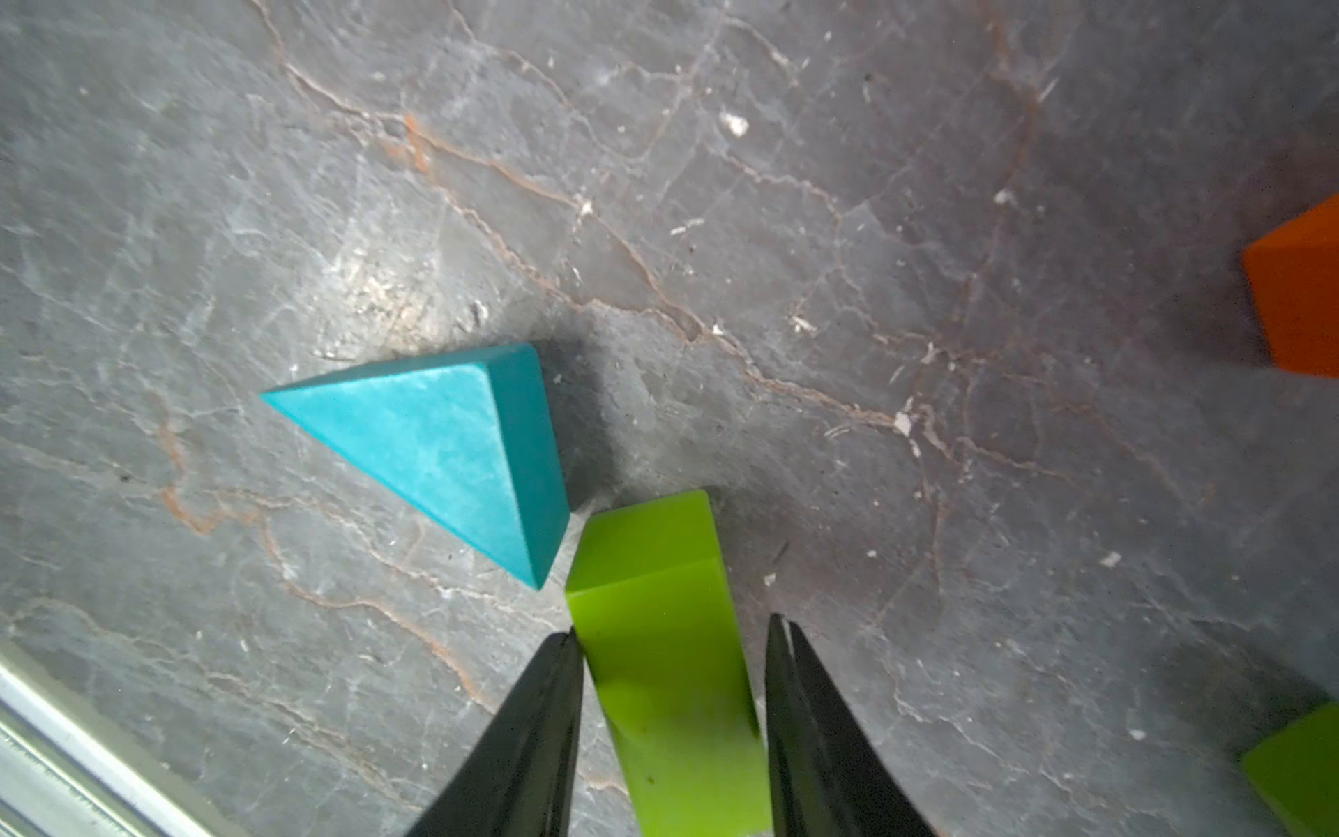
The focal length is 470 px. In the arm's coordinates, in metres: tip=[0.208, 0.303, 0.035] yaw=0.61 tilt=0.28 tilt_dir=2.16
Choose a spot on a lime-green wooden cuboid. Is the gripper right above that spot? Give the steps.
Lime-green wooden cuboid: pixel (653, 566)
Where the gripper would land: (684, 678)
Offset right in the picture ≈ -0.006 m
Offset up in the picture ≈ 0.024 m
Picture right, in the arm's axes = (cos(yaw), sin(yaw)) = (cos(0.61), sin(0.61)) = (0.820, 0.573)
Picture up, in the arm's axes = (-sin(yaw), cos(yaw)) = (-0.573, 0.820)
Move = offset right * picture right + offset up * picture up = -0.006 * (0.820, 0.573) + 0.024 * (-0.573, 0.820) = (-0.019, 0.016) m
New position = tip + move = (0.208, 0.303) + (-0.019, 0.016) = (0.189, 0.319) m
Length of the move = sqrt((-0.019)^2 + 0.016^2) = 0.025 m
Lined up (within 0.02 m)? 0.025 >= 0.02, so no
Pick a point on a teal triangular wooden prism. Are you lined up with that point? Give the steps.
Teal triangular wooden prism: pixel (448, 448)
Where the gripper would land: (684, 678)
Offset right in the picture ≈ -0.041 m
Offset up in the picture ≈ 0.046 m
Picture right, in the arm's axes = (cos(yaw), sin(yaw)) = (cos(0.61), sin(0.61)) = (0.820, 0.573)
Picture up, in the arm's axes = (-sin(yaw), cos(yaw)) = (-0.573, 0.820)
Move = offset right * picture right + offset up * picture up = -0.041 * (0.820, 0.573) + 0.046 * (-0.573, 0.820) = (-0.060, 0.014) m
New position = tip + move = (0.208, 0.303) + (-0.060, 0.014) = (0.148, 0.317) m
Length of the move = sqrt((-0.060)^2 + 0.014^2) = 0.062 m
Lined up (within 0.02 m)? 0.062 >= 0.02, so no
